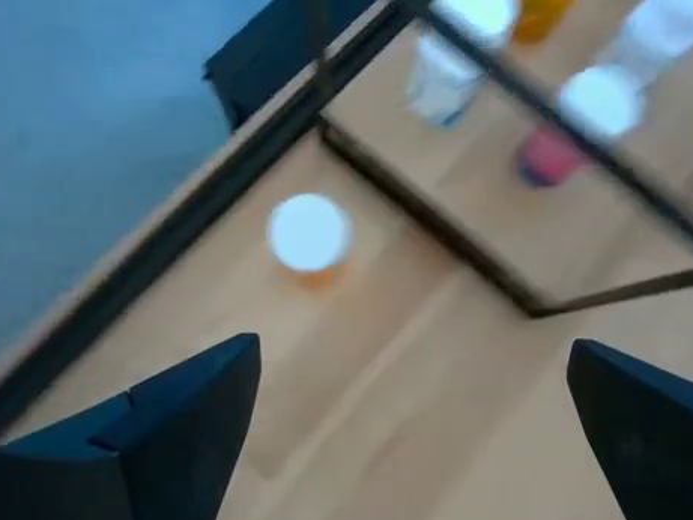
Q1. If a crop box centered on the white bottle located at (x=447, y=75) were slid until it was centered on the white cap located at (x=310, y=226), would it slide left or right?
A1. Left

Q2. With y growing downward, would a filter keeping objects whose y is greater than the y of the white bottle located at (x=447, y=75) keep the white cap located at (x=310, y=226)?
A2. Yes

Q3. Between the white cap located at (x=310, y=226) and the white bottle located at (x=447, y=75), which has the smaller pixel column number, counting from the image's left edge: the white bottle located at (x=447, y=75) or the white cap located at (x=310, y=226)?
A3. The white cap

Q4. If you cropped rows off the top of the photo one at a time, which of the white cap located at (x=310, y=226) or the white bottle located at (x=447, y=75) would disappear first?
A4. The white bottle

